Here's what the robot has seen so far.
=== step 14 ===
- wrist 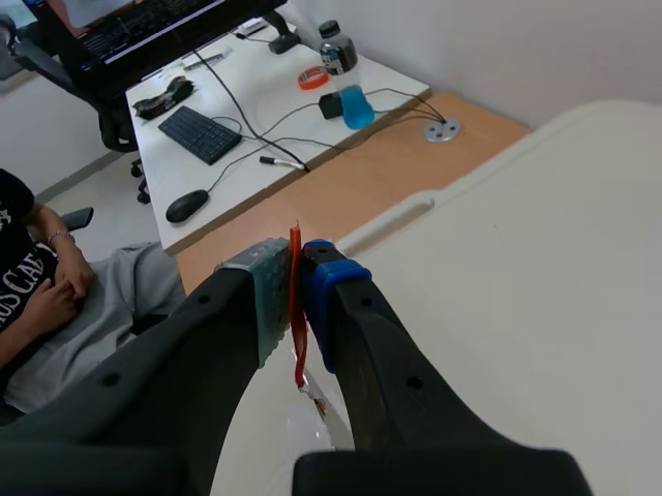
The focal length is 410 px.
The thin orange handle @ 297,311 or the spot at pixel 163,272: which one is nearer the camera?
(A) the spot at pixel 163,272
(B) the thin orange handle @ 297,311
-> B
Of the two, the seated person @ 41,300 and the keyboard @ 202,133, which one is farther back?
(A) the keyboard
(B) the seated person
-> A
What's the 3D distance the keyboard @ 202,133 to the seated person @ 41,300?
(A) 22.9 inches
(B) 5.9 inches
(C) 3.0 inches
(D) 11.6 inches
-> A
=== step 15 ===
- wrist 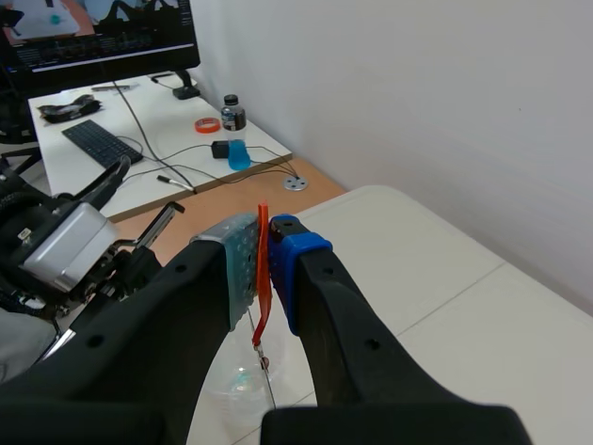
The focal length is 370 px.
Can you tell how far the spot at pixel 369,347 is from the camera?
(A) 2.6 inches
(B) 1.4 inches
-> A
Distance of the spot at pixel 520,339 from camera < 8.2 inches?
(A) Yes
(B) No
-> B
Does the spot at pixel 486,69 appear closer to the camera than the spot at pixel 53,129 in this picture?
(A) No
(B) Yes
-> B
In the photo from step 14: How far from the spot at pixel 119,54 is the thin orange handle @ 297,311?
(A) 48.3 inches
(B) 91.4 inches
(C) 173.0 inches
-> A
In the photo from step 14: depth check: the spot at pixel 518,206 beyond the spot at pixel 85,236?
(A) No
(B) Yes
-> A
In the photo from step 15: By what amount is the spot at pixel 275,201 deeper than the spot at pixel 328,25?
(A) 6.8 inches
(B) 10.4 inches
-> A
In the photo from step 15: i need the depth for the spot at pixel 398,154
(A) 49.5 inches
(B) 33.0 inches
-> B
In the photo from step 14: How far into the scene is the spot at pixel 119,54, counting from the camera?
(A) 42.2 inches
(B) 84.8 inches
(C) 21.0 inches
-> A
